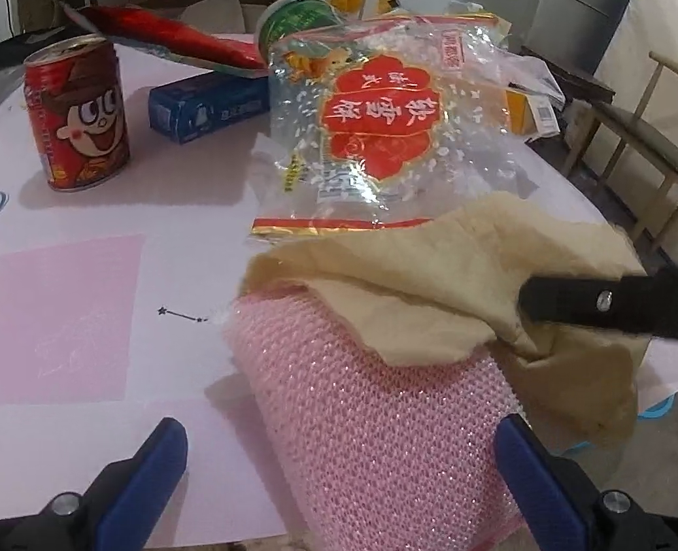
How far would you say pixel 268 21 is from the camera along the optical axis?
0.847ft

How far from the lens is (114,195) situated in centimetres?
21.7

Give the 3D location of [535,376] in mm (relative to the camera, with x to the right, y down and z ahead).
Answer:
(78, 39, 142)

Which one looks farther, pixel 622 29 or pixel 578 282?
pixel 622 29

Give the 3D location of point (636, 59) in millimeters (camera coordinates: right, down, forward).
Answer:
(1294, -1002, 1222)

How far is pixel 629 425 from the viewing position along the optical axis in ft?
0.444

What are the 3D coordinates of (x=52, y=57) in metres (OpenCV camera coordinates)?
(-0.162, -0.130, 0.162)

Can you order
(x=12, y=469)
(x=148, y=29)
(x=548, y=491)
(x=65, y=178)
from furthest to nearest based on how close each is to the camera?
(x=65, y=178)
(x=148, y=29)
(x=12, y=469)
(x=548, y=491)

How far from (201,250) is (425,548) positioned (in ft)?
0.536

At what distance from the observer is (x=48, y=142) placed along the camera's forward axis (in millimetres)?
188

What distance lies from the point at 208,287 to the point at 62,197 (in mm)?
136

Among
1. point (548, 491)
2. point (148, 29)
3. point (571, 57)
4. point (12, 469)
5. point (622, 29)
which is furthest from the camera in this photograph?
point (571, 57)

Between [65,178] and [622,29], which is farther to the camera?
[622,29]

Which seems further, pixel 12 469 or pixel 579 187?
pixel 579 187

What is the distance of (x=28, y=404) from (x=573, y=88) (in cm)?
157.2

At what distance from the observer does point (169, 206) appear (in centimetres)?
21.5

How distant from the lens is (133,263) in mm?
180

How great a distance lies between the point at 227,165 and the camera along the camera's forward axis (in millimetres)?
252

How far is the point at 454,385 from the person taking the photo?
119mm

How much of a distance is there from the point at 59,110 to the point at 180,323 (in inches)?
5.94

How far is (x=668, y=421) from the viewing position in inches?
27.57

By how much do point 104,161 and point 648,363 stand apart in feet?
1.177
